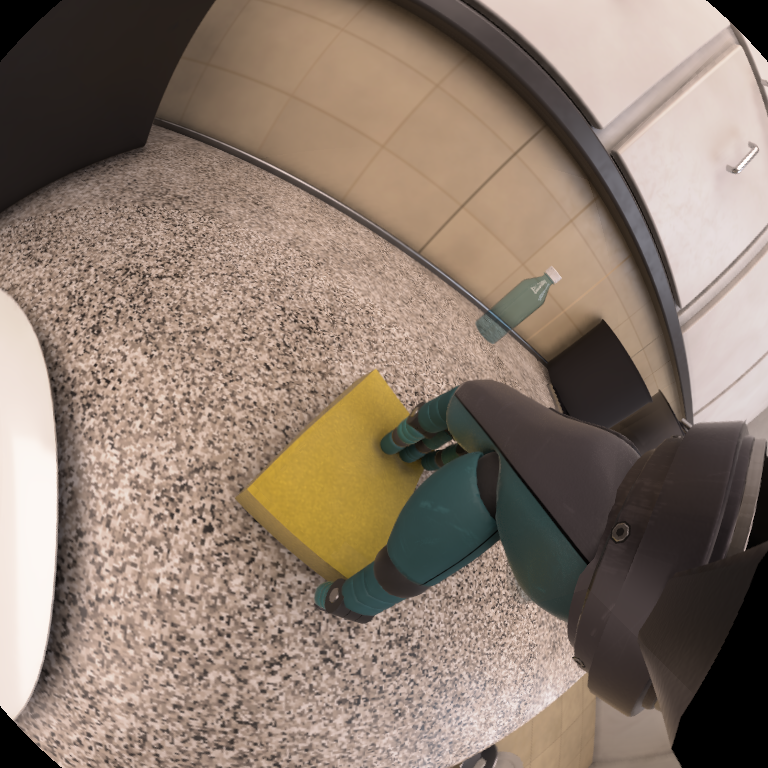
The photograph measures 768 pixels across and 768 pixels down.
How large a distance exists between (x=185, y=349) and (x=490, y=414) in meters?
0.185

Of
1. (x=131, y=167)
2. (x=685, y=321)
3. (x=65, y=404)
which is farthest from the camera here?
(x=685, y=321)

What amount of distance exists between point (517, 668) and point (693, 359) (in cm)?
112.9

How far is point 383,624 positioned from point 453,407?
14.4cm

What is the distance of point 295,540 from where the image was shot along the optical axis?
13.0 cm

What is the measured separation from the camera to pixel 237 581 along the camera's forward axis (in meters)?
0.117

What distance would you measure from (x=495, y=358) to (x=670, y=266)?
537 mm

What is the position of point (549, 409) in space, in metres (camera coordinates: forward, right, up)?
(0.088, 0.054, -0.008)

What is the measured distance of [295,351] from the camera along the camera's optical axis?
0.757ft

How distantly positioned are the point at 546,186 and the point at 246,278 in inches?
20.85

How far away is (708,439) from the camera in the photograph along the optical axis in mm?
30

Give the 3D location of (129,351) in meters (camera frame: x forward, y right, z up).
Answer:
(0.140, -0.158, 0.020)

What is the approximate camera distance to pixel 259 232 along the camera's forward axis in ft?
0.950

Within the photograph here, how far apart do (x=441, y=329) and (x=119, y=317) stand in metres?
0.385

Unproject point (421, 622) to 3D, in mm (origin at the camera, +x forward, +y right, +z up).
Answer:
(159, 25, -161)

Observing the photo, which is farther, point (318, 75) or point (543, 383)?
point (543, 383)

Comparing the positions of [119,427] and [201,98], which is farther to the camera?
[201,98]

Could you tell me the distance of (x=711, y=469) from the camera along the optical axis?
0.081 ft

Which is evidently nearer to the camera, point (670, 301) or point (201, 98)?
point (201, 98)

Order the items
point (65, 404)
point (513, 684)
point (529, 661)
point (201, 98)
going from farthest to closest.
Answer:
point (201, 98)
point (529, 661)
point (513, 684)
point (65, 404)

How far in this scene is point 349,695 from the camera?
0.340 ft

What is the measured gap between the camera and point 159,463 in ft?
0.408

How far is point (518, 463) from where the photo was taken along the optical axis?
0.066m
